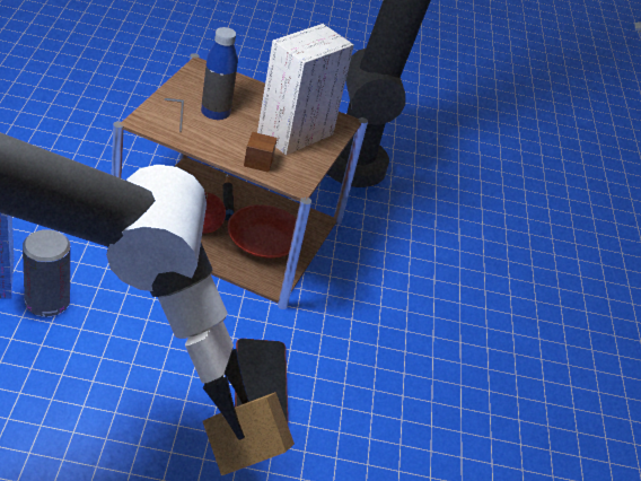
Question: what is distance of the box at <256, 431> to the camera
In metres, please. Reply in plain English.
Answer: The depth of the box at <256, 431> is 1.09 m.

Question: Where along the depth axis is the surface at <256, 388>, counting from the camera (metres)? Reply in plain English.
Answer: In this image, the depth of the surface at <256, 388> is roughly 1.33 m.

Question: How far from the camera would you say the can at <46, 272> is (metres)? Reply in plain English.
Answer: From where the picture was taken, the can at <46, 272> is about 1.31 m away.

Question: How distant is the box at <256, 431> from the can at <46, 272> (metres)? Reply in plain English.
Answer: Between the can at <46, 272> and the box at <256, 431>, the distance is 0.42 m.

Question: Work out how far the surface at <640, 31> is from the camera's viewpoint. In metres, please. Reply in plain English.
Answer: The surface at <640, 31> lies at roughly 1.62 m from the camera.

Question: How far off is the bowl at <262, 230> from the surface at <236, 270> (metres)? Reply in plain English.
Answer: Measured in 3D, the distance from the surface at <236, 270> to the bowl at <262, 230> is 0.11 m.

Question: camera distance: the surface at <131, 256> less than the bowl at <262, 230>? Answer yes or no.
Answer: Yes.

